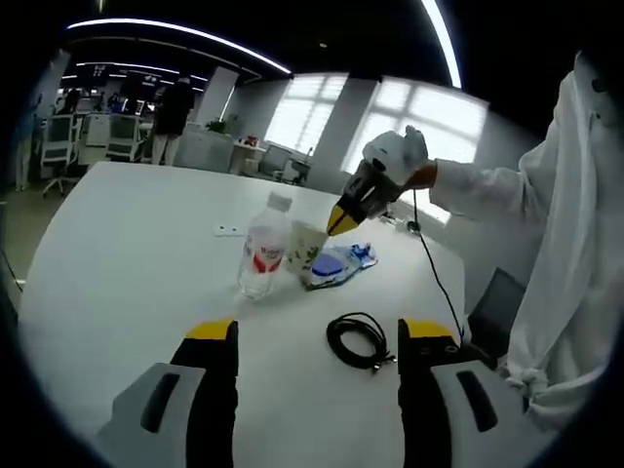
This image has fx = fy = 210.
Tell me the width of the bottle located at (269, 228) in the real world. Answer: Probably around 5.8 cm.
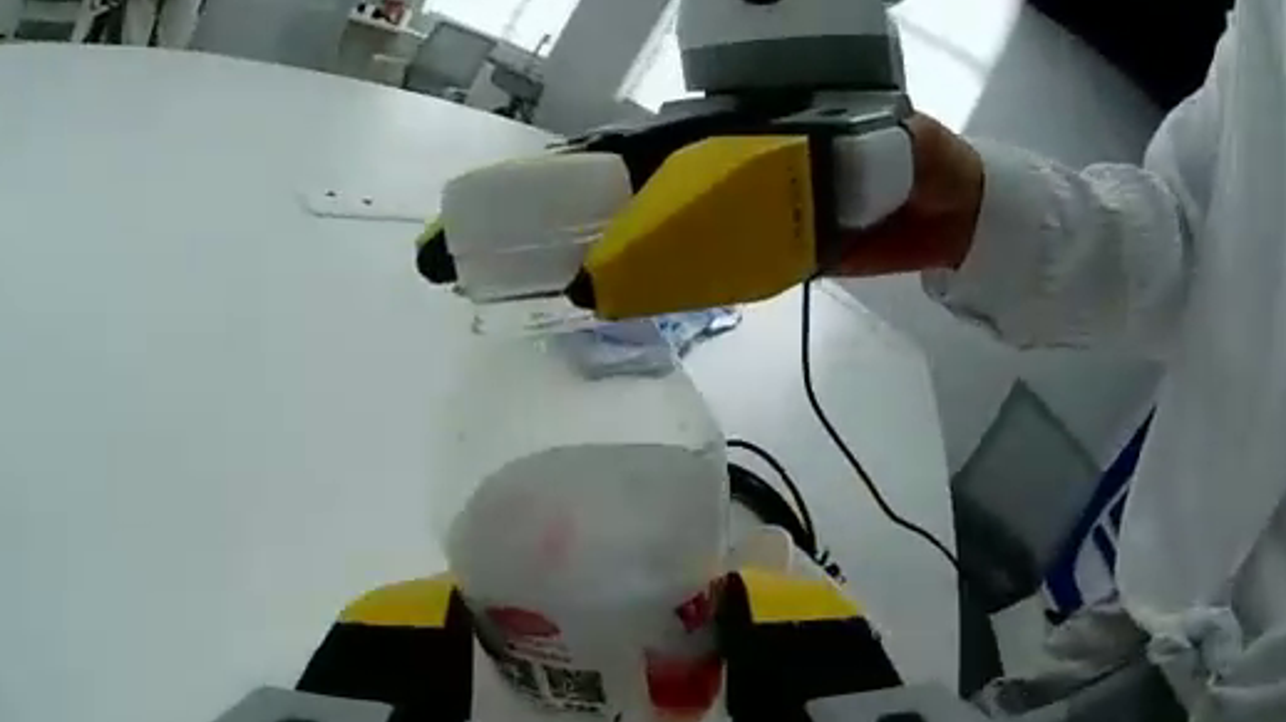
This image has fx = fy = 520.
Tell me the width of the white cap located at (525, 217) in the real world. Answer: Probably around 2.6 cm.
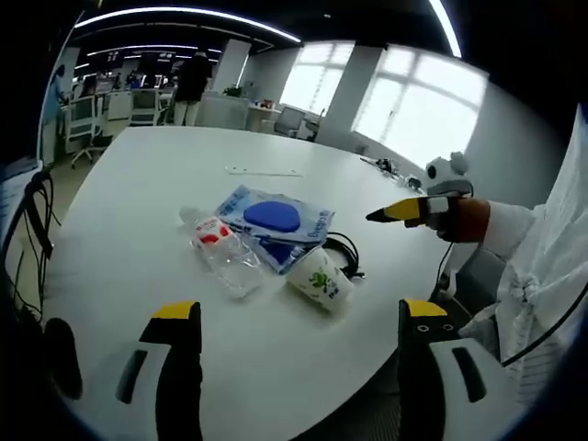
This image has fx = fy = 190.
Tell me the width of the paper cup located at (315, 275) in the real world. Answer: Probably around 5.8 cm.
